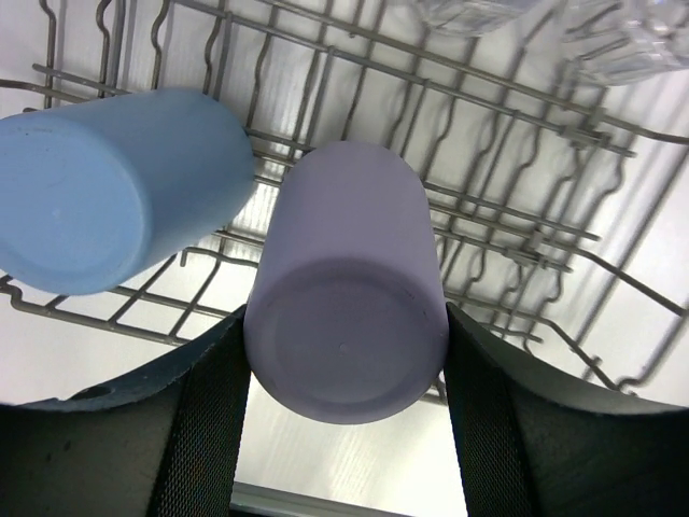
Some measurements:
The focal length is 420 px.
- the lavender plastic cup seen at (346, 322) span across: 5 centimetres
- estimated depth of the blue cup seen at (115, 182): 13 centimetres
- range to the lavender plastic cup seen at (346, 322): 12 centimetres
